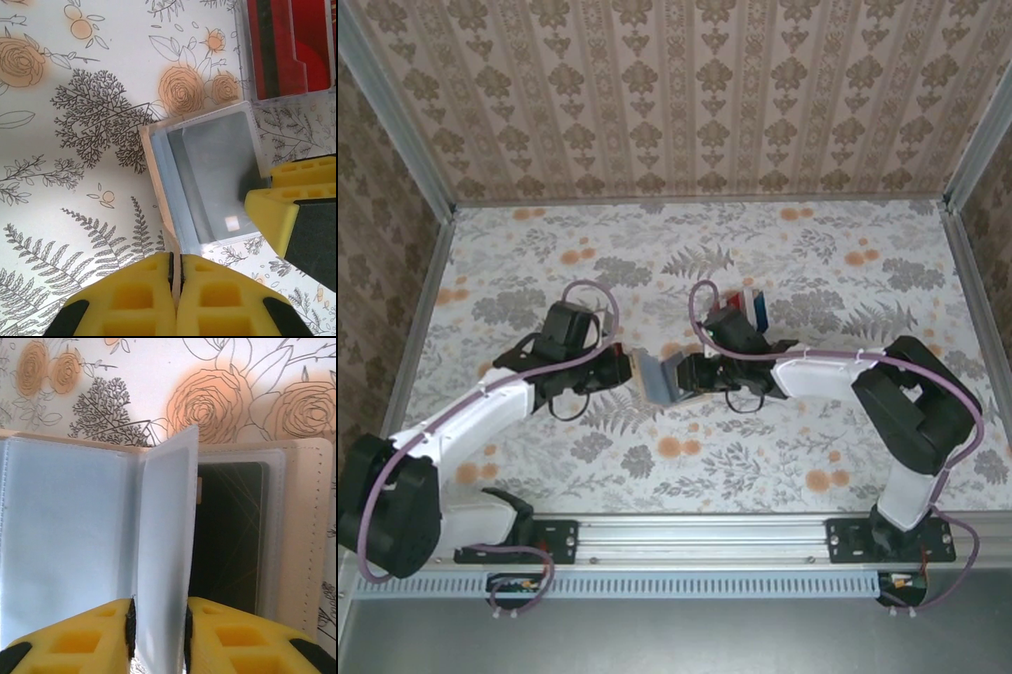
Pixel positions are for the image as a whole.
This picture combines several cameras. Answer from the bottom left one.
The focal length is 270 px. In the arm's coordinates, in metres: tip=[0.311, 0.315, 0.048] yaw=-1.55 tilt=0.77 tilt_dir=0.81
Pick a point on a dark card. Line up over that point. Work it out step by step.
Dark card: pixel (230, 534)
Spot straight below the gripper: (161, 608)
Error right in the picture ≈ 0.017 m
Error up in the picture ≈ 0.025 m
Picture right, in the arm's axes = (cos(yaw), sin(yaw)) = (cos(-1.55), sin(-1.55)) = (0.021, -1.000)
Picture up, in the arm's axes = (-sin(yaw), cos(yaw)) = (1.000, 0.021)
Move = error right × picture right + error up × picture up = 0.017 × (0.021, -1.000) + 0.025 × (1.000, 0.021) = (0.025, -0.016) m
Goal = tip + move = (0.311, 0.315) + (0.025, -0.016) = (0.336, 0.299) m
Distance to move = √(0.025² + (-0.016)²) = 0.030 m
Lined up before the move (within 0.02 m)? 0.030 ≥ 0.02, so no
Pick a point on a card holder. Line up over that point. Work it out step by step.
Card holder: pixel (321, 513)
Spot straight below the gripper: (161, 608)
Error right in the picture ≈ 0.048 m
Error up in the picture ≈ 0.032 m
Picture right, in the arm's axes = (cos(yaw), sin(yaw)) = (cos(-1.55), sin(-1.55)) = (0.021, -1.000)
Picture up, in the arm's axes = (-sin(yaw), cos(yaw)) = (1.000, 0.021)
Move = error right × picture right + error up × picture up = 0.048 × (0.021, -1.000) + 0.032 × (1.000, 0.021) = (0.033, -0.047) m
Goal = tip + move = (0.311, 0.315) + (0.033, -0.047) = (0.344, 0.268) m
Distance to move = √(0.033² + (-0.047)²) = 0.057 m
Lined up before the move (within 0.02 m)? 0.057 ≥ 0.02, so no
